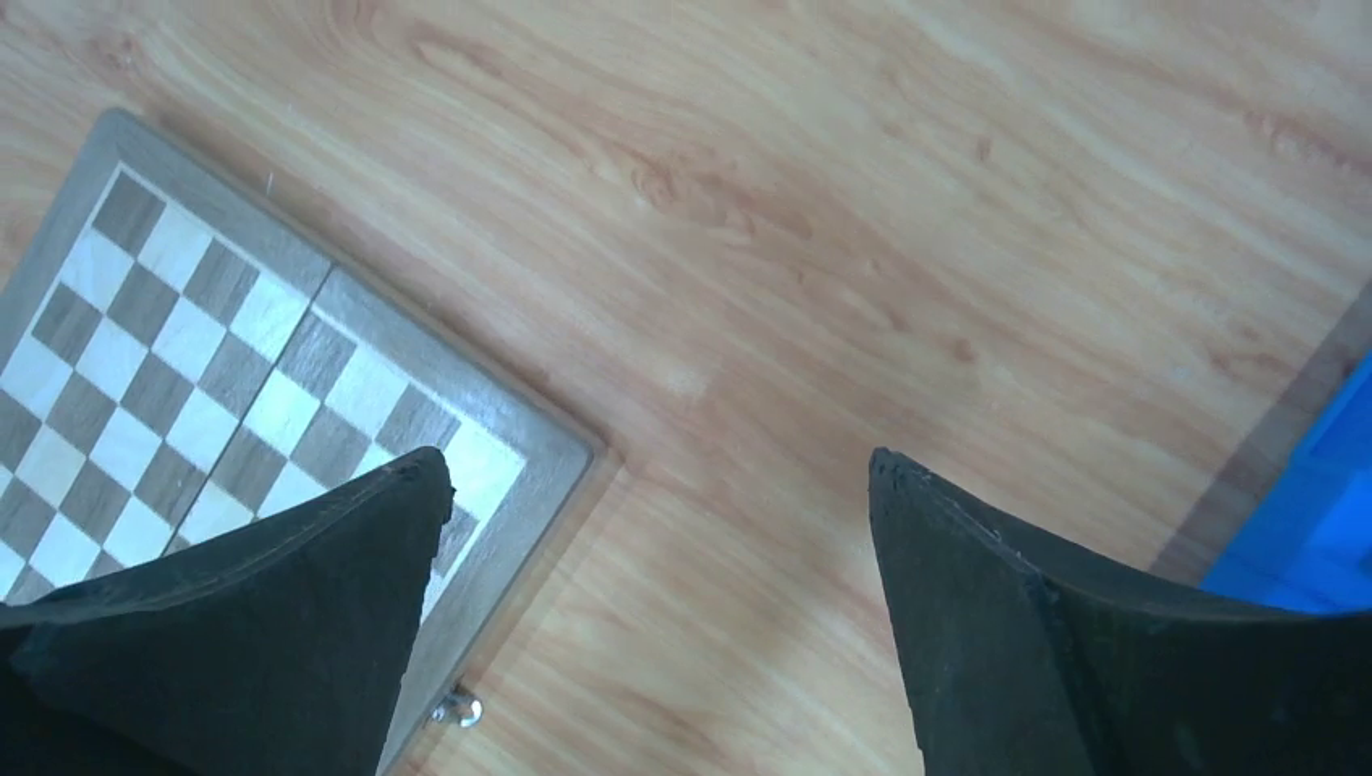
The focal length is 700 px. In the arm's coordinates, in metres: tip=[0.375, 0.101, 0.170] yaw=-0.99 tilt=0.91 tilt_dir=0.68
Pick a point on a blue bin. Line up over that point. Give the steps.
Blue bin: pixel (1293, 565)
Going straight down, the gripper lands at: (713, 434)
Offset right in the picture ≈ 0.190 m
Offset up in the picture ≈ -0.039 m
Picture right, in the arm's axes = (cos(yaw), sin(yaw)) = (cos(-0.99), sin(-0.99)) = (0.549, -0.836)
Picture up, in the arm's axes = (-sin(yaw), cos(yaw)) = (0.836, 0.549)
Move = offset right · picture right + offset up · picture up = 0.190 · (0.549, -0.836) + (-0.039) · (0.836, 0.549) = (0.072, -0.180) m
Target = tip + move = (0.375, 0.101) + (0.072, -0.180) = (0.447, -0.079) m
Length of the move = √(0.072² + (-0.180)²) = 0.194 m
Lined up to begin with (within 0.02 m)? 0.194 ≥ 0.02, so no
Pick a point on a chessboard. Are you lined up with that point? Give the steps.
Chessboard: pixel (220, 379)
Going straight down, the gripper lands at: (713, 434)
Offset right in the picture ≈ -0.224 m
Offset up in the picture ≈ 0.025 m
Picture right, in the arm's axes = (cos(yaw), sin(yaw)) = (cos(-0.99), sin(-0.99)) = (0.549, -0.836)
Picture up, in the arm's axes = (-sin(yaw), cos(yaw)) = (0.836, 0.549)
Move = offset right · picture right + offset up · picture up = -0.224 · (0.549, -0.836) + 0.025 · (0.836, 0.549) = (-0.102, 0.201) m
Target = tip + move = (0.375, 0.101) + (-0.102, 0.201) = (0.273, 0.302) m
Length of the move = √((-0.102)² + 0.201²) = 0.225 m
Lined up (within 0.02 m)? 0.225 ≥ 0.02, so no
